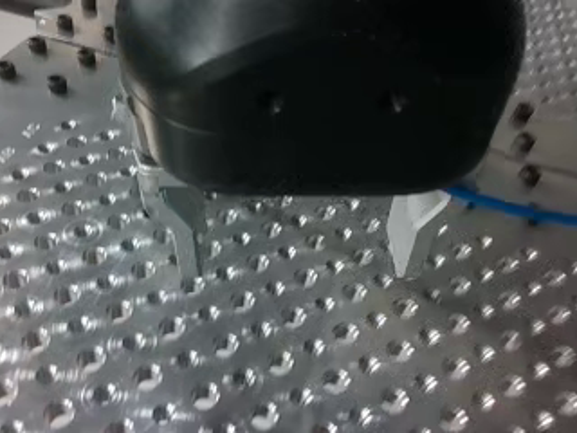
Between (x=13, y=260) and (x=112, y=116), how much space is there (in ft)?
0.32

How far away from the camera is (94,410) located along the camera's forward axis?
16.6 cm

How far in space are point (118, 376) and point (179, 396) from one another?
2.1cm

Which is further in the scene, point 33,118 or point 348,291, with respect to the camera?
point 33,118

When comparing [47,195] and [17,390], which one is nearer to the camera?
[17,390]

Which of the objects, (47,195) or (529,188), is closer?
(47,195)

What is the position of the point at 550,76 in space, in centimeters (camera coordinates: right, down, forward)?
(17.0, -9.1, 37.0)

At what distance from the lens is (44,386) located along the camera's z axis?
16.9cm

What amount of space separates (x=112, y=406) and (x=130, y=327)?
1.16 inches

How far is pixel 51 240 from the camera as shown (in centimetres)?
21.2

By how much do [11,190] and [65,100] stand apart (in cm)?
6.9

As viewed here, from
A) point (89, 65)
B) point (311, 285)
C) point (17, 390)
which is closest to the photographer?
point (17, 390)

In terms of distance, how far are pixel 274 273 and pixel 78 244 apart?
7.8cm

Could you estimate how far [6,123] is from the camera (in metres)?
0.26

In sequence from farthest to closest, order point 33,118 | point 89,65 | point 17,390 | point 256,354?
point 89,65 → point 33,118 → point 256,354 → point 17,390

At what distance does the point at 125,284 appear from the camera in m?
0.20

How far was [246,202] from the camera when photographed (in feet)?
0.79

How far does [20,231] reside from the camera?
21.1cm

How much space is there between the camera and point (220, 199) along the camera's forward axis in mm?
242

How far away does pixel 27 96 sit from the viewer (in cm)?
27.3

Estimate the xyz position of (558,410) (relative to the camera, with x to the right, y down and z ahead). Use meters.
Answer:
(0.093, 0.067, 0.195)

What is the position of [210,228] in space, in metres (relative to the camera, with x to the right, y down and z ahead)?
(-0.033, 0.005, 0.229)

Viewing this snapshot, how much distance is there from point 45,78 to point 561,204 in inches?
10.61
